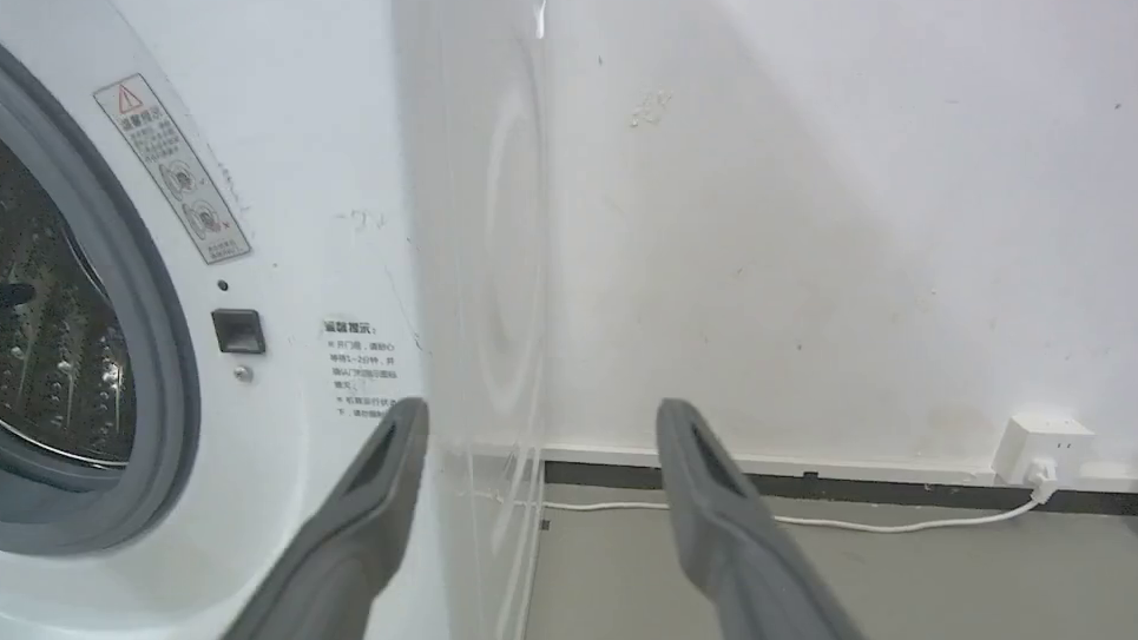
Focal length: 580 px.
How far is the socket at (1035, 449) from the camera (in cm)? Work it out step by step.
Real size: about 11.7 cm
Edge pixels: (999, 447), (1088, 454)
Apparent size = sqrt((1088 - 999)^2 + (454 - 447)^2) = 89 px
Depth = focal length * real size / apparent size = 580 * 11.7 / 89 = 76.2 cm
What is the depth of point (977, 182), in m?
0.653
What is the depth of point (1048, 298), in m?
0.700
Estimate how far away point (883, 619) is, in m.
0.678
